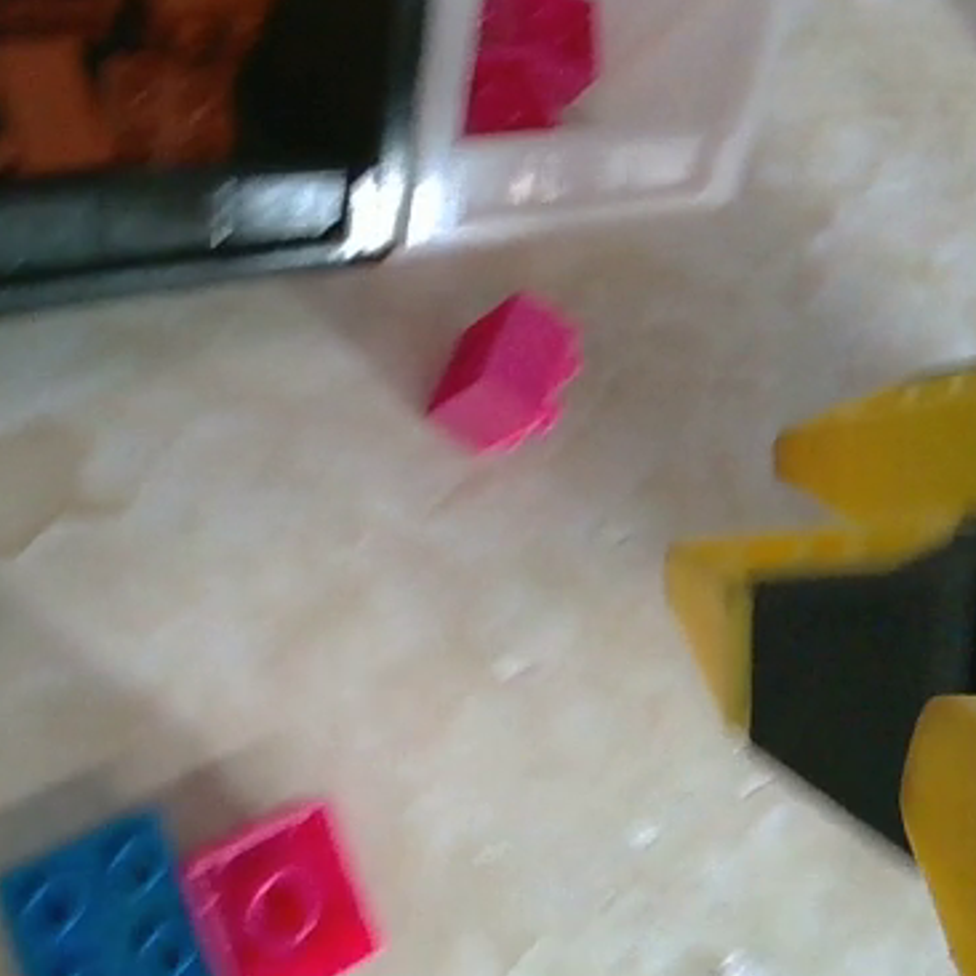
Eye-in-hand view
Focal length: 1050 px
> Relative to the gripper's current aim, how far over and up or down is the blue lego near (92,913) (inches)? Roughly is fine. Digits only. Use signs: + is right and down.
(-2, 4)
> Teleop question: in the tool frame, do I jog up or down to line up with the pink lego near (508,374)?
down
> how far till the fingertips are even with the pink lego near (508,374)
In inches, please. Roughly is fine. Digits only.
6
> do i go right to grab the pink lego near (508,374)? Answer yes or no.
Yes.
